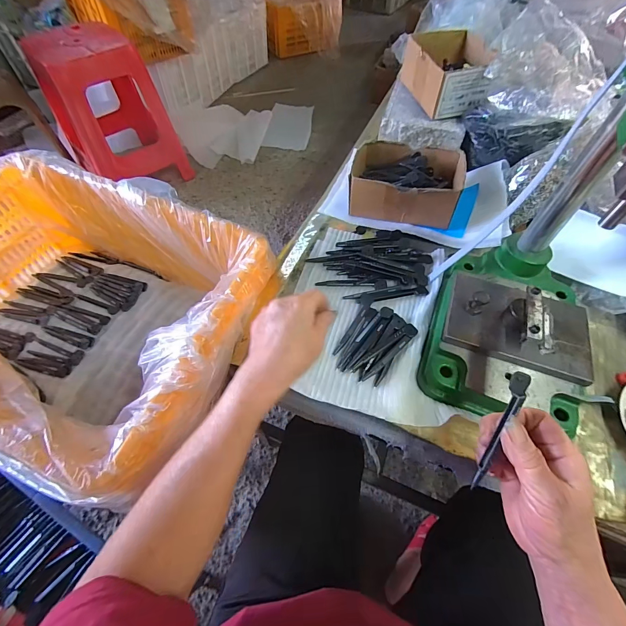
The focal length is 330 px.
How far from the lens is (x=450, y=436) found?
0.35 metres

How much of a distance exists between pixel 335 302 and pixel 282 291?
7.4 centimetres

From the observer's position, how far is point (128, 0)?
1011 mm

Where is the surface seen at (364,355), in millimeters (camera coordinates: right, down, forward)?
(61, 50, 388)

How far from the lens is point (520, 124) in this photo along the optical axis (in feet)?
1.60

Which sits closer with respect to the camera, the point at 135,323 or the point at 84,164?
the point at 135,323

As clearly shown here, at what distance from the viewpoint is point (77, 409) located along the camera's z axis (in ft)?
1.63

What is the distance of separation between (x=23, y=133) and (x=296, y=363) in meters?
1.75

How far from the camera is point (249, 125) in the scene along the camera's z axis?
152.9 centimetres

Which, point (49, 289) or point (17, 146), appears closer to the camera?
point (49, 289)

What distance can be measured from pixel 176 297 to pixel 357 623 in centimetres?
53.3

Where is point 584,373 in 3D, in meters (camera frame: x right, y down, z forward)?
(0.281, 0.063, 0.340)

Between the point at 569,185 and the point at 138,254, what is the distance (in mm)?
662

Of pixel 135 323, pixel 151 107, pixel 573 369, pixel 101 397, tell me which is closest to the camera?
pixel 573 369

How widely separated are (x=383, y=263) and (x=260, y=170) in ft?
3.69

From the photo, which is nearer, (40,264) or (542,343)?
(542,343)

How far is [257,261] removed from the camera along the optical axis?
438mm

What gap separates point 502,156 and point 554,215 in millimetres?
204

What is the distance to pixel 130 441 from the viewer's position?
310 mm

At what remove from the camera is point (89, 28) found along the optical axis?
100.7 cm

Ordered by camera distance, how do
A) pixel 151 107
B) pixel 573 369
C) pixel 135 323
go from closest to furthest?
pixel 573 369, pixel 135 323, pixel 151 107

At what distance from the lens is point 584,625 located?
0.727ft

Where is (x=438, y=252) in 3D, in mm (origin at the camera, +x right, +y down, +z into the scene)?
(182, -89, 479)
